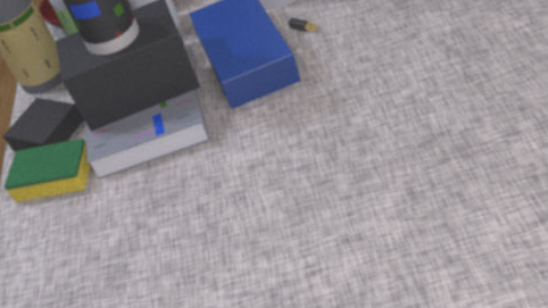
the depth at pixel x=124, y=148? (Unit: inches) -> Roughly 30.8 inches
distance from camera to pixel x=57, y=61? (Unit: inches) -> Roughly 36.8 inches
Say whether pixel x=183, y=28 sits closer to the lens than the box at x=245, y=48 does. Answer yes or no. -> No
If I drew a straight line from the bottle at x=14, y=24 to the box at x=245, y=48, how long would it be? (Unit: inches) -> Roughly 11.4 inches
how far between pixel x=124, y=148 and pixel x=114, y=157
(Unit: inches) -> Roughly 0.7 inches
